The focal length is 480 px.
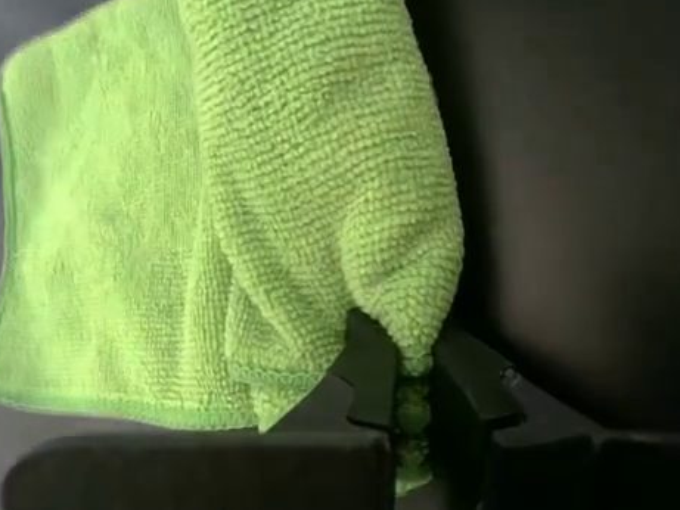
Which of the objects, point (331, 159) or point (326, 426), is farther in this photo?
point (331, 159)

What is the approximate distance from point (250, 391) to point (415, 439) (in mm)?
44

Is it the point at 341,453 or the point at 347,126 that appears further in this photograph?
the point at 347,126

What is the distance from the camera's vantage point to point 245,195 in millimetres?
102

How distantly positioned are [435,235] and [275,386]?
0.050 m

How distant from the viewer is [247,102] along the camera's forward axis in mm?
98

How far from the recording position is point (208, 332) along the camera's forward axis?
119 mm

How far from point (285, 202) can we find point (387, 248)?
2.4cm

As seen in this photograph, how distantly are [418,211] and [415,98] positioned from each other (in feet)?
0.073

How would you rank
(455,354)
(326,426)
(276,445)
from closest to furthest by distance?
(276,445)
(326,426)
(455,354)

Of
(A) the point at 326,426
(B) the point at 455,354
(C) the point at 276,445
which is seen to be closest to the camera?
(C) the point at 276,445

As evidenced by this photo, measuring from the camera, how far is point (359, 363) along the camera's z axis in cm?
7.8

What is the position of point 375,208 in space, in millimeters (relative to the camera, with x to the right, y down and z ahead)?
(7, -9, 91)

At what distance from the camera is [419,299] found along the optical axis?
0.287 feet

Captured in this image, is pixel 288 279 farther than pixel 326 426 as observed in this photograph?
Yes

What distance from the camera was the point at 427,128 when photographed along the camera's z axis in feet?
0.301

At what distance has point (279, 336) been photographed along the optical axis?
112mm

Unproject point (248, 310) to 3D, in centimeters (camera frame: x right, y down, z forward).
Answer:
(-2.1, 1.3, 11.3)

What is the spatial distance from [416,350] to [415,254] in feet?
0.059

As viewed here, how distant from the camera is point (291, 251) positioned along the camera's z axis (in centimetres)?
10.2

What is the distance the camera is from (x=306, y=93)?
9.5 centimetres

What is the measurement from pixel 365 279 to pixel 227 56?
0.053m

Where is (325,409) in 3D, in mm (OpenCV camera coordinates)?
(-2, 21, 64)
